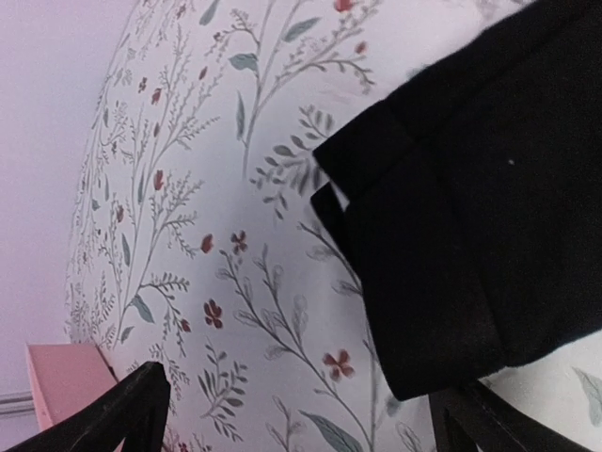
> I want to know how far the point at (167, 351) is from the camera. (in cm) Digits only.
19.7
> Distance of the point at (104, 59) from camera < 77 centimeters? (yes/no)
yes
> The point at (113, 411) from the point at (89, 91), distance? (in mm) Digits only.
401
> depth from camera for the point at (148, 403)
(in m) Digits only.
0.079
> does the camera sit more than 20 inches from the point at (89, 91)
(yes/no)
no
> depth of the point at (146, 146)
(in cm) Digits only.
22.8
